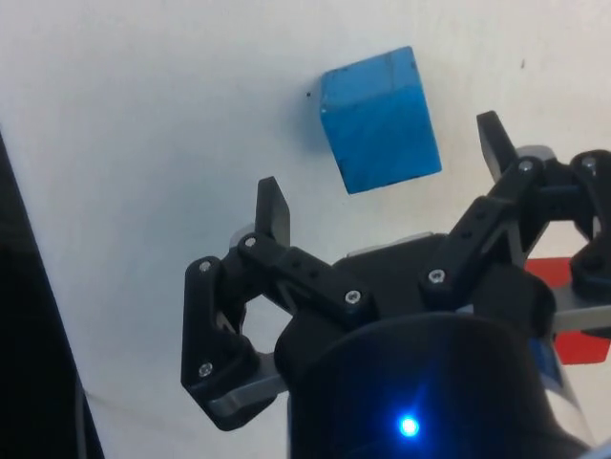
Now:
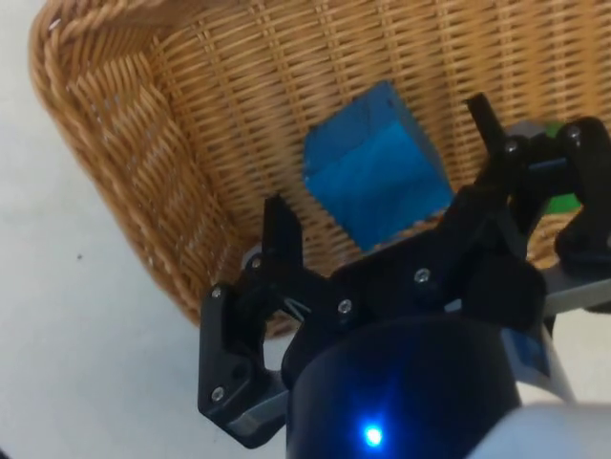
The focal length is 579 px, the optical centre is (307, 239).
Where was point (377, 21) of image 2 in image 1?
out of view
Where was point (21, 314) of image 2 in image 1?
out of view
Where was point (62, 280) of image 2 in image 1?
out of view
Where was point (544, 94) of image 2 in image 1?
out of view
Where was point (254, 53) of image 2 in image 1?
out of view
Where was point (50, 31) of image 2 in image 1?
out of view
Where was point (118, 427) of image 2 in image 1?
[179, 31]
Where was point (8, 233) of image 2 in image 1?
out of view
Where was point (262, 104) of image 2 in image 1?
out of view
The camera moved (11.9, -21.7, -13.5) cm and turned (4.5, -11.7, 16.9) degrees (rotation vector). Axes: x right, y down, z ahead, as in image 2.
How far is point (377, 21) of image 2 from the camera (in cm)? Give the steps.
Same point in image 1: out of view, so can't triangulate
Depth by eye ≈ 26.8 cm
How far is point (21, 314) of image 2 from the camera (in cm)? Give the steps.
Same point in image 1: out of view, so can't triangulate
Depth by eye ≈ 39.3 cm
